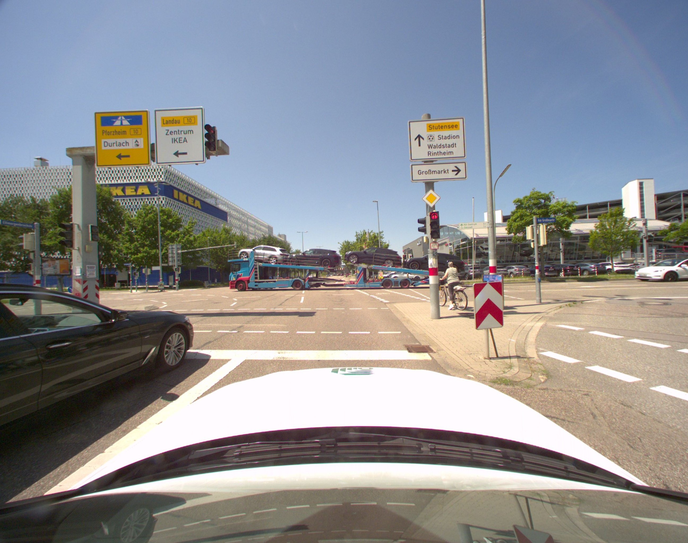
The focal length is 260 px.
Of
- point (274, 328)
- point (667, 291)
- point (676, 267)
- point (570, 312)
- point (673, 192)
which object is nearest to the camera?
point (274, 328)

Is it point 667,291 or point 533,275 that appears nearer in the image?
point 667,291

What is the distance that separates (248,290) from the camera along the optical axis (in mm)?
23156

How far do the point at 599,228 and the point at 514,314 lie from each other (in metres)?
28.7

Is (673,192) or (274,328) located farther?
(673,192)

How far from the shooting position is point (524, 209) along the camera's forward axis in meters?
22.0

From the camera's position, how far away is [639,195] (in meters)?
76.6

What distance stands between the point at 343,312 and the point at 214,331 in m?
4.21

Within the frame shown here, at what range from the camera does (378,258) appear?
2074 cm

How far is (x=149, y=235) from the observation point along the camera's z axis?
4665cm

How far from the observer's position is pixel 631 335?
216 inches

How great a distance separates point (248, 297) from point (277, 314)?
27.1 ft

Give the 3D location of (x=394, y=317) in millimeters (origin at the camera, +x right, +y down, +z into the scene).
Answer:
(1455, 1504, 8235)

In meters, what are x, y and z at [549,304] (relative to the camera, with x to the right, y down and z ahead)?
(7.71, 1.30, 9.91)

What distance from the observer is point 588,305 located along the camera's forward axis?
31.1 ft

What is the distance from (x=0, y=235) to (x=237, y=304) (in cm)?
6144

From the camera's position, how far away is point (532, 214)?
68.2 feet

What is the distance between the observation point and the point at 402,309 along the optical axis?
31.9 feet

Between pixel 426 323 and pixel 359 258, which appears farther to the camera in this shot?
pixel 359 258

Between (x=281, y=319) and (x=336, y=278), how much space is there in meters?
15.3

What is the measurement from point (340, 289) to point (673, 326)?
17.5 metres

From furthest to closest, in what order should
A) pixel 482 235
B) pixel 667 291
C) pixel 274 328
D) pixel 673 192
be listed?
pixel 673 192, pixel 482 235, pixel 667 291, pixel 274 328

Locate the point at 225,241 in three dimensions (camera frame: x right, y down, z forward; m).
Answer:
(-26.60, -6.13, 55.34)
